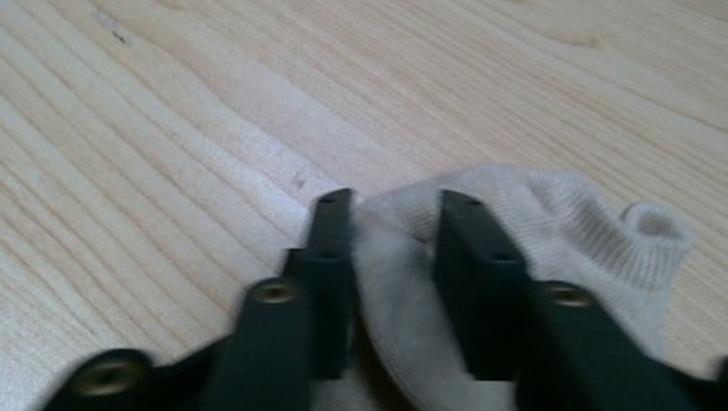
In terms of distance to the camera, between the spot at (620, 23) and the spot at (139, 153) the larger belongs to the spot at (620, 23).
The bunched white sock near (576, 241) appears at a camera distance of 105 mm.
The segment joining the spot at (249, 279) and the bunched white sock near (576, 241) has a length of 80 mm.
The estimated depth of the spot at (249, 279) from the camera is 107 mm.
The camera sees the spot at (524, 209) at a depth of 106 mm.
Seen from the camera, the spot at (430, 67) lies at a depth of 148 mm.
